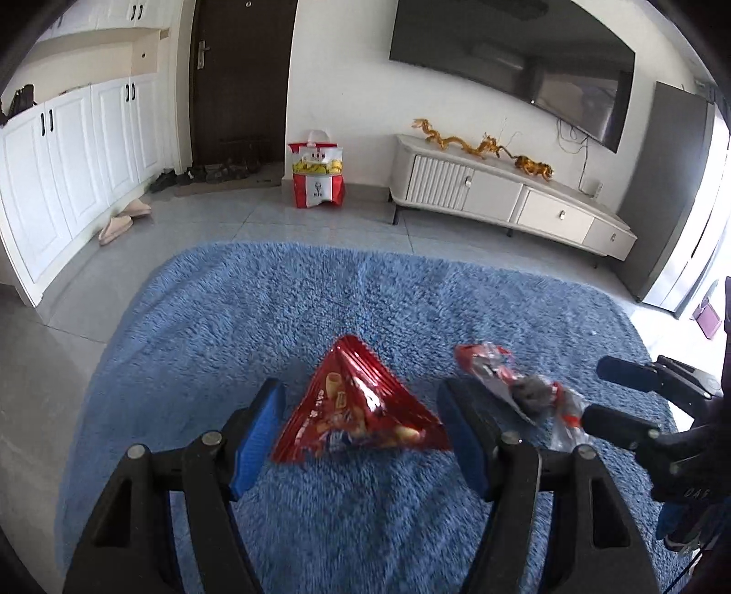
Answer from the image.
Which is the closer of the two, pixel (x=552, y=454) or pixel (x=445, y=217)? pixel (x=552, y=454)
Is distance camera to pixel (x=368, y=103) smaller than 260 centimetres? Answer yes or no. yes
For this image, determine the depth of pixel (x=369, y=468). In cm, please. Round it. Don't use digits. fourteen centimetres
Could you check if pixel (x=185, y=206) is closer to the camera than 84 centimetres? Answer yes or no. no
